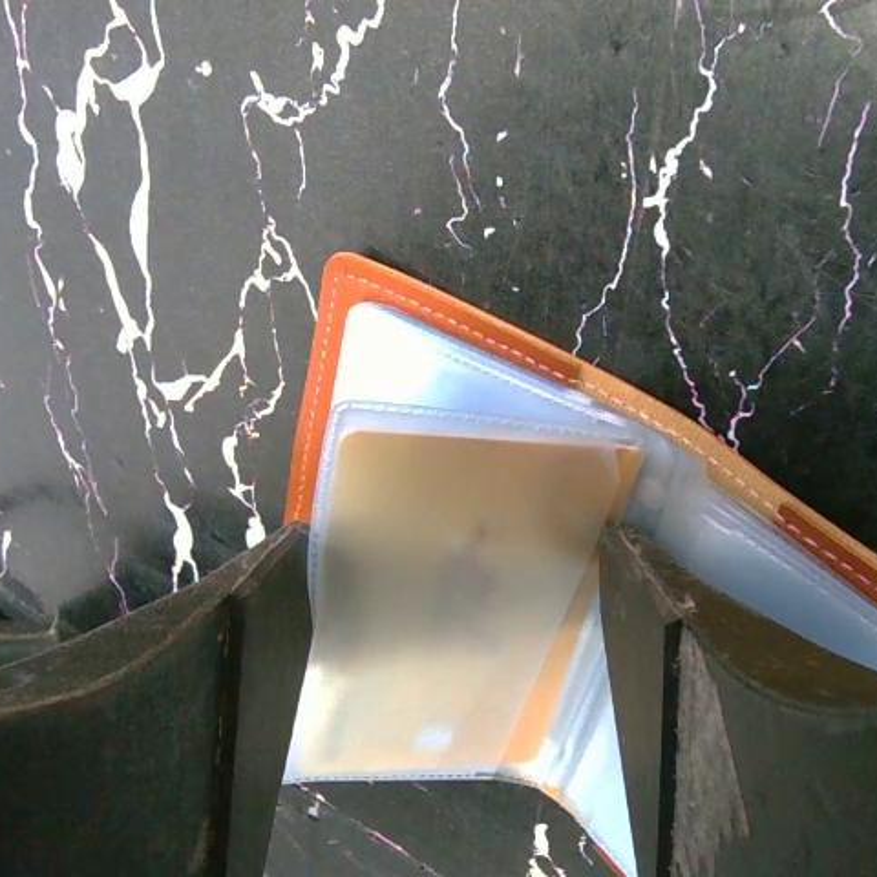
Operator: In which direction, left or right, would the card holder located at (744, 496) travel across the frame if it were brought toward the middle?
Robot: left
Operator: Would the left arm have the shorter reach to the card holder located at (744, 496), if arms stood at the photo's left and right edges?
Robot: no
